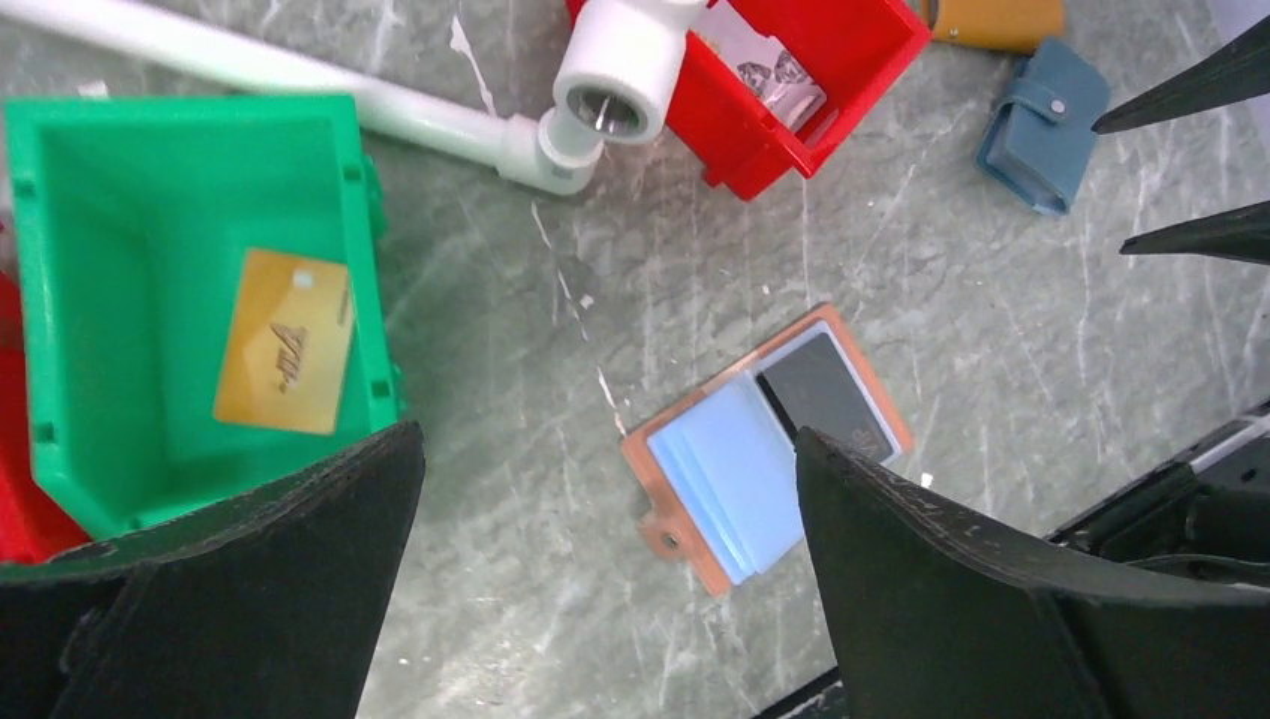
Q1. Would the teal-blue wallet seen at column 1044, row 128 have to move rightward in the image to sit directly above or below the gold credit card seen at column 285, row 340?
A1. no

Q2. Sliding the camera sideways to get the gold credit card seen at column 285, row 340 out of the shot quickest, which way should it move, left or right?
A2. right

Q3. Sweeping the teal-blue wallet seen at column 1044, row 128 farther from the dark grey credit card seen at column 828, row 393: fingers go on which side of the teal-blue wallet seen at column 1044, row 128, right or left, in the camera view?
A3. left

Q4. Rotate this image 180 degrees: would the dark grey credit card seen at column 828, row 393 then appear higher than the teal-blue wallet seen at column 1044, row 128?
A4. yes

